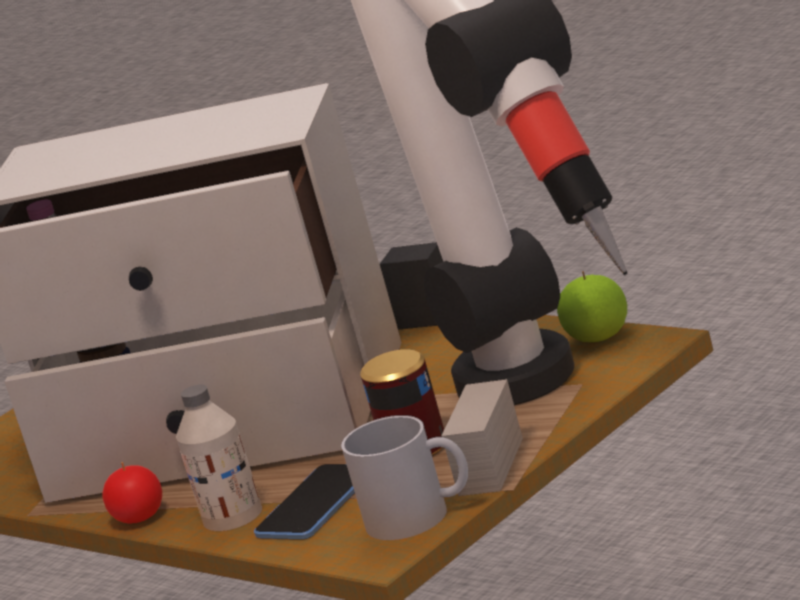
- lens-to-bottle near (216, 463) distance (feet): 11
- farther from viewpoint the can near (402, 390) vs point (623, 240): point (623, 240)
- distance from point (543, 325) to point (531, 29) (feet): 2
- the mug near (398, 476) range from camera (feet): 10
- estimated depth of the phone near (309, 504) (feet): 11
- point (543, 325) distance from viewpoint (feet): 12
